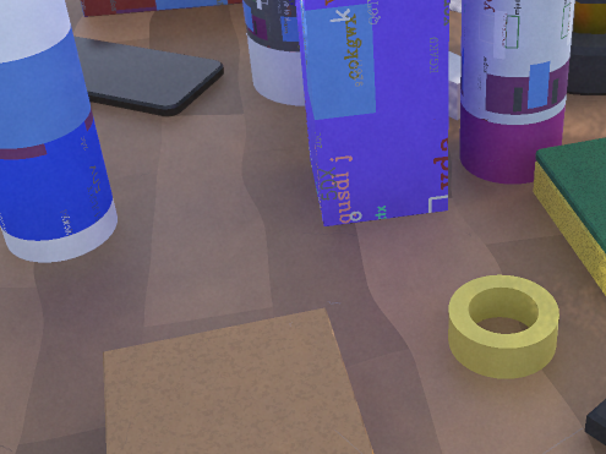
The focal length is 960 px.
Does the gap between the lens and the point at column 438, row 176 exceed 41 cm? Reply YES or NO.
=> YES
Does the gap between the lens and the phone @ column 143, row 76 exceed 40 cm? Reply YES or NO.
=> YES
Does the gap between the lens and the point at column 474, row 357 exceed 20 cm? Reply YES or NO.
=> YES
